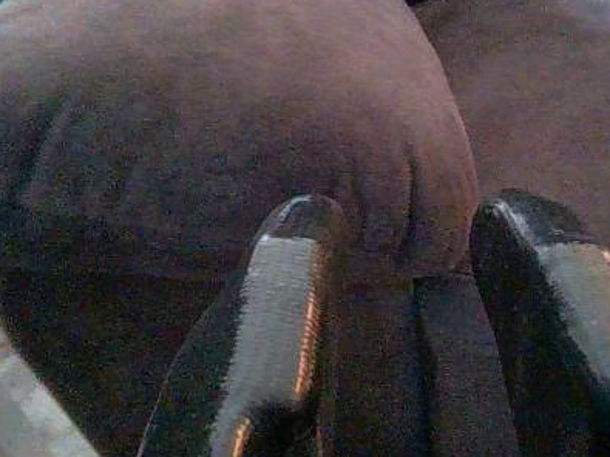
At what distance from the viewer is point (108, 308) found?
0.320m

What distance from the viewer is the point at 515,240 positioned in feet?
0.263

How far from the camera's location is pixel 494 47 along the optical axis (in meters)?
0.495

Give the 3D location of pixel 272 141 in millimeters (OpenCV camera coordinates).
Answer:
(-13, -35, 252)

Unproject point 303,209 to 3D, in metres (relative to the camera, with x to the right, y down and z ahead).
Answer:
(0.000, -0.003, 0.088)

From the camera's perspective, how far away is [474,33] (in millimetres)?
538

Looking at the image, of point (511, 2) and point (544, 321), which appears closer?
point (544, 321)

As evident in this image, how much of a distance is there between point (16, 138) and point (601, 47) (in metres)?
0.398

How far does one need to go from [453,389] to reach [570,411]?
0.305 m

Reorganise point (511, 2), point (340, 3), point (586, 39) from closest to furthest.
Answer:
point (340, 3) < point (586, 39) < point (511, 2)

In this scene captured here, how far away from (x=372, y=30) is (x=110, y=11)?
0.132 metres

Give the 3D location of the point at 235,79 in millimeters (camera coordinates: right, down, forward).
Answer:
(-28, -61, 256)

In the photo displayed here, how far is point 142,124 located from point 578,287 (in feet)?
0.695

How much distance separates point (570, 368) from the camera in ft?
0.199

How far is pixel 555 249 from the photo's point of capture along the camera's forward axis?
0.231 feet

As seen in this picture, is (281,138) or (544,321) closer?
(544,321)

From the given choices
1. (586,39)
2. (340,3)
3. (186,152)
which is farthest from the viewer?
(586,39)

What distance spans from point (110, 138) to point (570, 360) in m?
0.220

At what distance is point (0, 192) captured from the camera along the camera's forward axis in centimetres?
25.9

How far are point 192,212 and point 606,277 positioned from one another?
206mm

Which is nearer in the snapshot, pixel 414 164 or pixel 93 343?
pixel 414 164

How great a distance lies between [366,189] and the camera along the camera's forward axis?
260mm

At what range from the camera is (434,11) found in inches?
24.90
